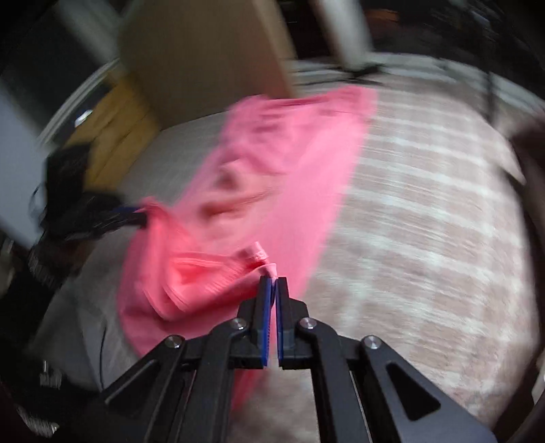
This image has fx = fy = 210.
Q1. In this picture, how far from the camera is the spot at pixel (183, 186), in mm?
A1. around 300 millimeters

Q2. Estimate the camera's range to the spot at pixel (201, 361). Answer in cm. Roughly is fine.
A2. around 6 centimeters

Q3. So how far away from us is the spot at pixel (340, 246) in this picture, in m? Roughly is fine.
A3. around 0.16 meters

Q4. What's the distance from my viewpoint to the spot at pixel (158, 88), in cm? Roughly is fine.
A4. around 44 centimeters

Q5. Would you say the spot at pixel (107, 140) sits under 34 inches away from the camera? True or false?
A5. true

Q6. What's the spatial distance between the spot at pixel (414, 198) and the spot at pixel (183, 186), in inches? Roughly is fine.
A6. around 12 inches

